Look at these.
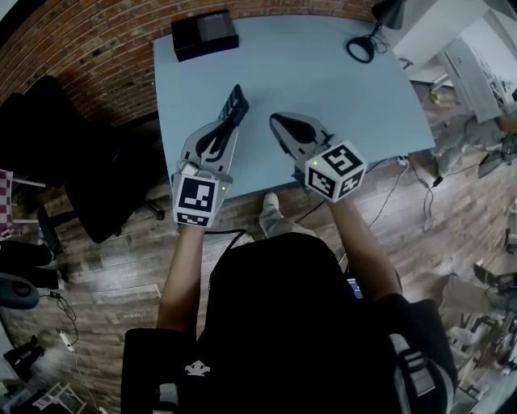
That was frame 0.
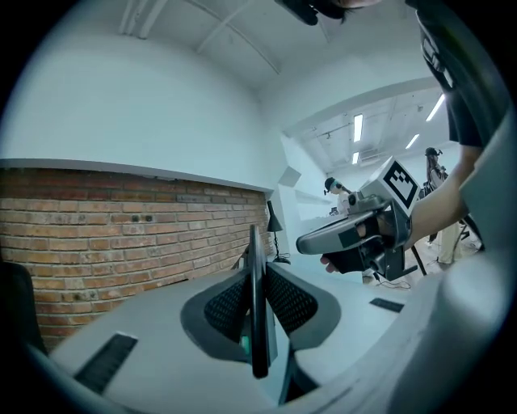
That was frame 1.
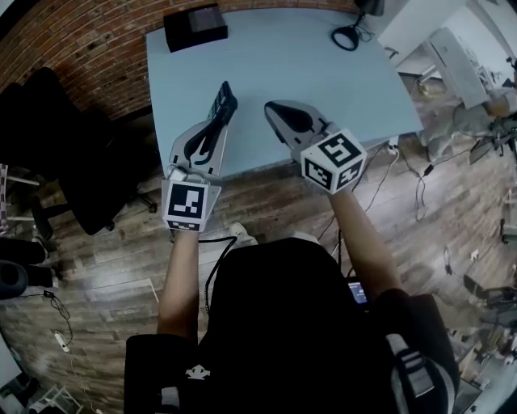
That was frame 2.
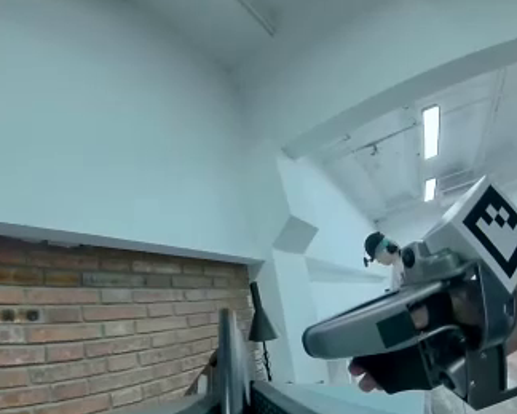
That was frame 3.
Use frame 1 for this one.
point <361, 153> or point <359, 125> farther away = point <361, 153>
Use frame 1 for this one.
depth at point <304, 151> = 3.15m
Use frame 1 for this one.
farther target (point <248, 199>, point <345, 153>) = point <345, 153>
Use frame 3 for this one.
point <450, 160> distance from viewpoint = 4.12m
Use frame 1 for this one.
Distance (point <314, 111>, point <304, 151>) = 2.26m
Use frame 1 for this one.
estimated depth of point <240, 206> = 1.02m
